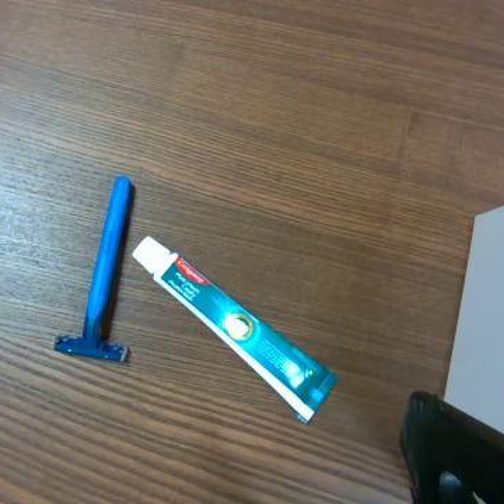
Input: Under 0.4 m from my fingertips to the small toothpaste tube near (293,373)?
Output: Yes
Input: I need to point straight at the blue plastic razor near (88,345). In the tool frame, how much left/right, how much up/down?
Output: Left by 0.057 m, down by 0.094 m
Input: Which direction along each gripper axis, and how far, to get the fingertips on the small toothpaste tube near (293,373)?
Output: Right by 0.063 m, down by 0.109 m, forward by 0.139 m
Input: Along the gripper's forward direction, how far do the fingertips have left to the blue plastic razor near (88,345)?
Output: 0.145 m
